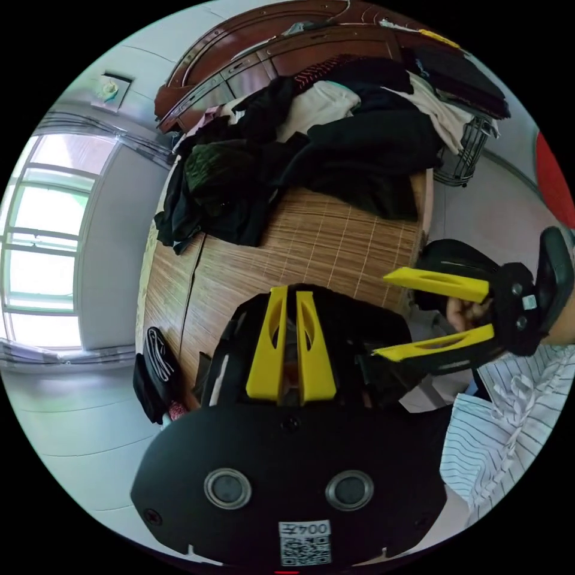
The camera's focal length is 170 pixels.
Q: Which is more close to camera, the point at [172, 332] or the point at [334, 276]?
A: point at [334, 276]
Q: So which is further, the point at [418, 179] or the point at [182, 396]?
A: point at [182, 396]
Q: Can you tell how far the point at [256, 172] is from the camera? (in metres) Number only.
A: 0.433
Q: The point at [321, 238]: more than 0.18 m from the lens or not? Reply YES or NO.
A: YES
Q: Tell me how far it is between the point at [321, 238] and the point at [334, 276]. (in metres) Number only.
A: 0.112
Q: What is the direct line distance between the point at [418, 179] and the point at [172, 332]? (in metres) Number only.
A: 1.254
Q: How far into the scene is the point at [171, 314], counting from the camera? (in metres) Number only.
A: 0.818
